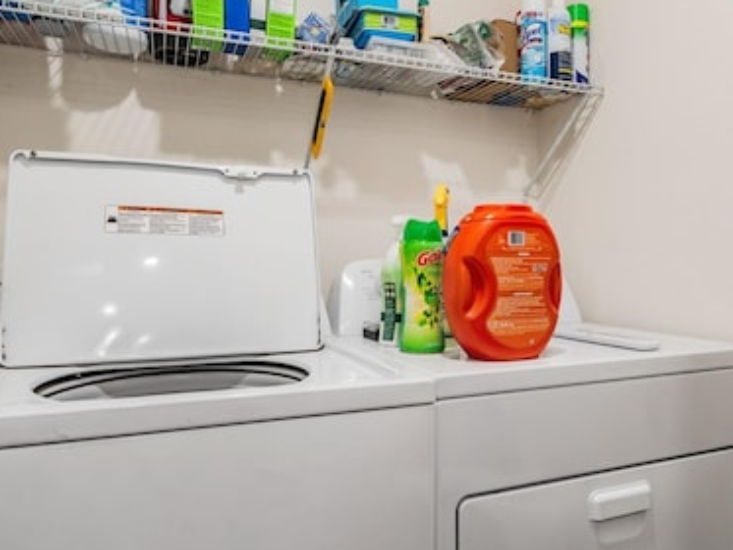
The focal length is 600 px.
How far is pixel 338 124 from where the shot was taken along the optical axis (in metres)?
1.93

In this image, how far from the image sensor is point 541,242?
4.25 feet

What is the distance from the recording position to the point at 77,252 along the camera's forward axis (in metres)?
1.37

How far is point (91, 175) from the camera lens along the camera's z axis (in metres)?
1.43

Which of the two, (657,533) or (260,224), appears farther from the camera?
(260,224)

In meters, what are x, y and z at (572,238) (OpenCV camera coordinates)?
(0.71, -0.12, 2.01)

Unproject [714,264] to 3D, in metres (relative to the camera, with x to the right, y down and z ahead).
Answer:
(0.91, -0.03, 1.50)

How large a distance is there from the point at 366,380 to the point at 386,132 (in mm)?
1134

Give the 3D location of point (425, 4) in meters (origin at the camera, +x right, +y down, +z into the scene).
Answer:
(0.18, -0.80, 1.75)

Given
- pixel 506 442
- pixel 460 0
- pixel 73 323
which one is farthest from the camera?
pixel 460 0

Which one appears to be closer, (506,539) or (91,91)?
(506,539)

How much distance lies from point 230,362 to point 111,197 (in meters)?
0.47

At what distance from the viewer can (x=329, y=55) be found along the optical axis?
5.19 ft

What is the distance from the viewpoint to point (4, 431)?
84 centimetres

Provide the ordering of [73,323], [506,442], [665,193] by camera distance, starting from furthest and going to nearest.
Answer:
[665,193] > [73,323] > [506,442]

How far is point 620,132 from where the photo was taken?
1.81 m

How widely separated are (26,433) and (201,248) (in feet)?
2.25

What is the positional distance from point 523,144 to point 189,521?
5.75 ft

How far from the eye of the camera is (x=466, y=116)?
2.09 m

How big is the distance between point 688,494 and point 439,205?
87 cm

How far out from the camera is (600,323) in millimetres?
1905

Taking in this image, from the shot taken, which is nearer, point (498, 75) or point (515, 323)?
point (515, 323)

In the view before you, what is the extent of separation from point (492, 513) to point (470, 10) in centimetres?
171
